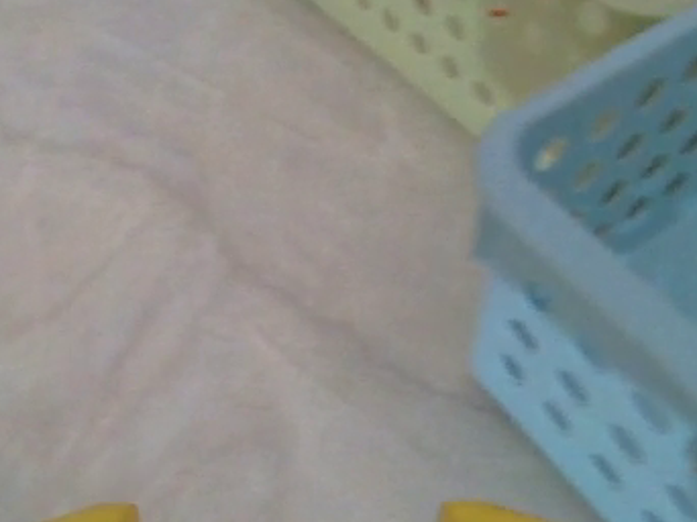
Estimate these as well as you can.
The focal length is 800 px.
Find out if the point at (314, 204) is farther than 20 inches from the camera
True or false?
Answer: false
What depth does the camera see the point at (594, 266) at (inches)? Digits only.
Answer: 5.2
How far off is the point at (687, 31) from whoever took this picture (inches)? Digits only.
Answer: 6.7
